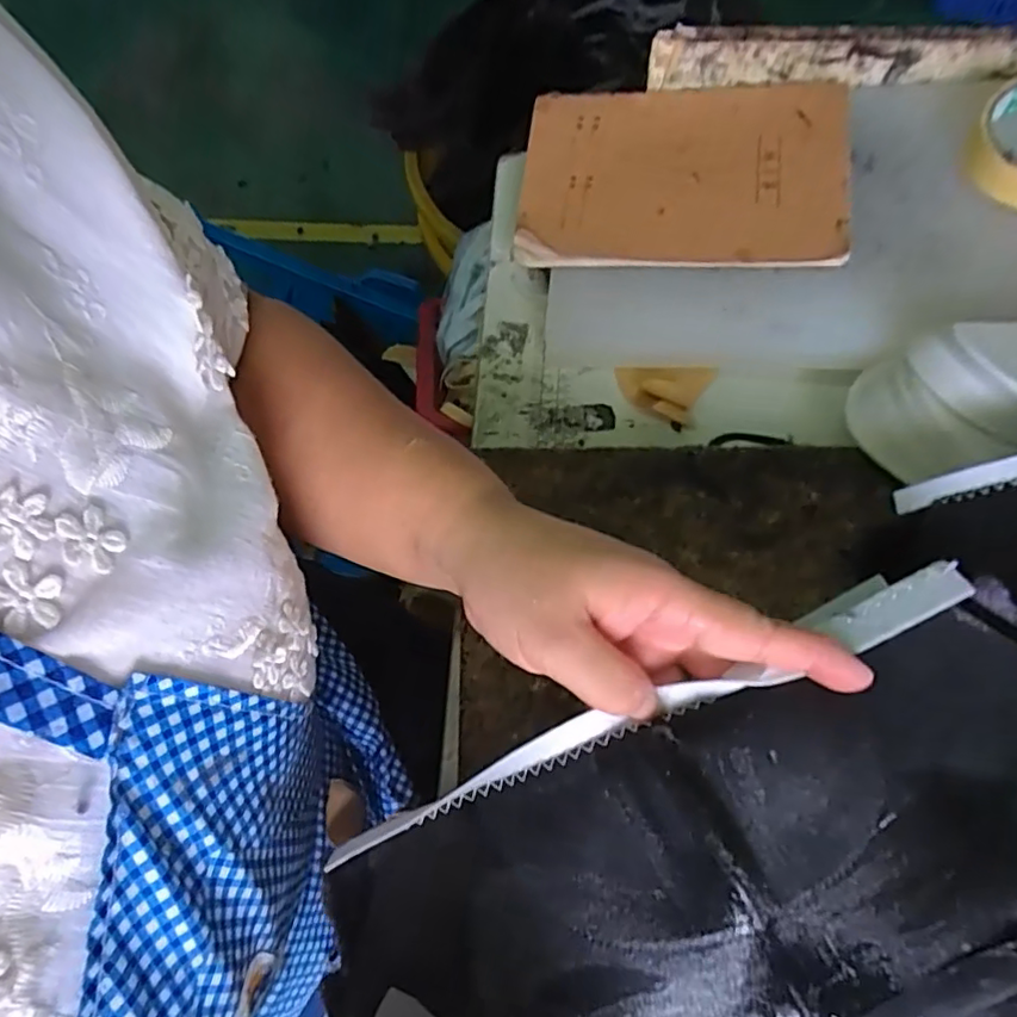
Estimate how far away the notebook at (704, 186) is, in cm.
42.8
